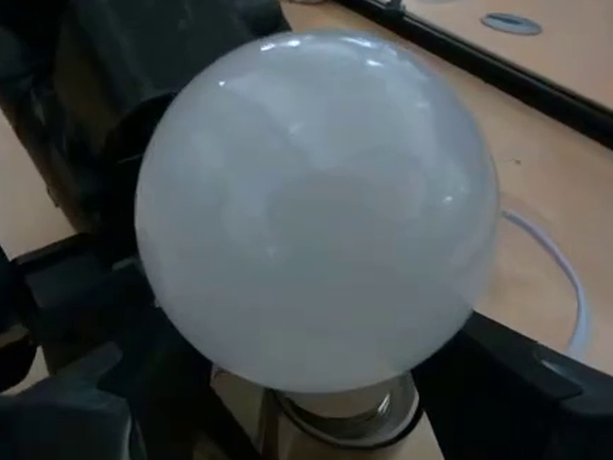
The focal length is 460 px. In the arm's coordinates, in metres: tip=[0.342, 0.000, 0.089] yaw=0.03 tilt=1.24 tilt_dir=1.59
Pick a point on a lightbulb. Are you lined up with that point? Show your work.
Lightbulb: at (317, 208)
Spot straight below the gripper: (308, 303)
Offset right in the image ≈ -0.004 m
Offset up in the image ≈ -0.019 m (as if seen from straight overhead; perspective puts the point's pixel above the landing spot)
Image right, in the arm's axes = (cos(yaw), sin(yaw)) = (cos(0.03), sin(0.03)) = (1.000, 0.030)
Image up, in the arm's axes = (-sin(yaw), cos(yaw)) = (-0.030, 1.000)
Move = offset right × image right + offset up × image up = -0.004 × (1.000, 0.030) + (-0.019) × (-0.030, 1.000) = (-0.003, -0.019) m
New position = tip + move = (0.342, 0.000) + (-0.003, -0.019) = (0.339, -0.019) m
Length of the move = √((-0.003)² + (-0.019)²) = 0.019 m
Lined up (within 0.02 m)? 0.019 < 0.02, so yes
